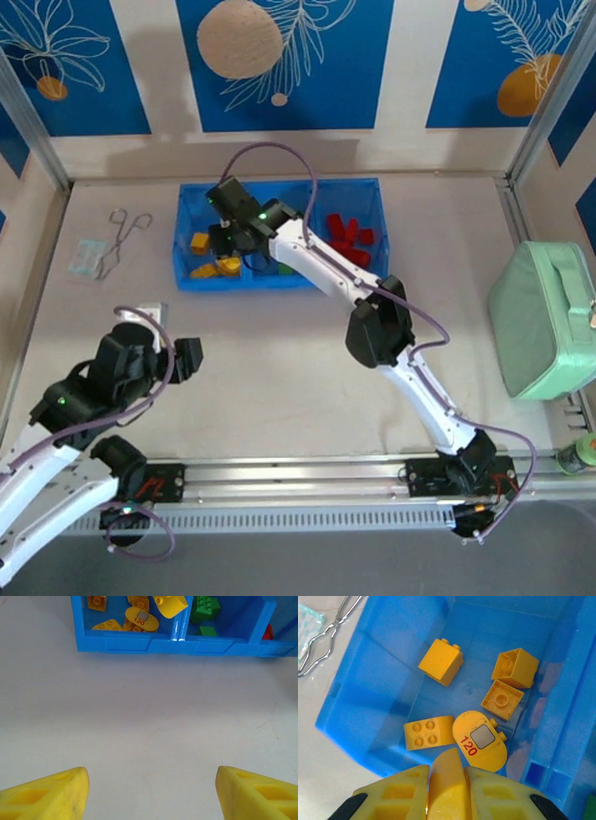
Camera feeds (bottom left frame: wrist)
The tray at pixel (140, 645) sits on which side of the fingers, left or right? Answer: left
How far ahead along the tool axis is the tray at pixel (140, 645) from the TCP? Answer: 8.9 inches
